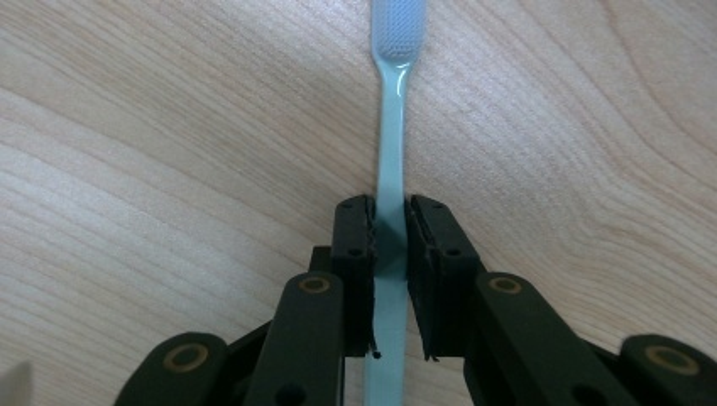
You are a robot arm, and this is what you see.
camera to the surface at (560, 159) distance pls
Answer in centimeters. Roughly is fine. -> 10 cm
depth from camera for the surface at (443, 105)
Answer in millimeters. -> 99 mm
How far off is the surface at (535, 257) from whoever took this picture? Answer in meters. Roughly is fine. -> 0.11 m
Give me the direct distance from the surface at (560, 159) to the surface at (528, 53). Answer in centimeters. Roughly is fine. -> 3 cm
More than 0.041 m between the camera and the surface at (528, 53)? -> yes
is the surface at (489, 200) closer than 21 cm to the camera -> yes
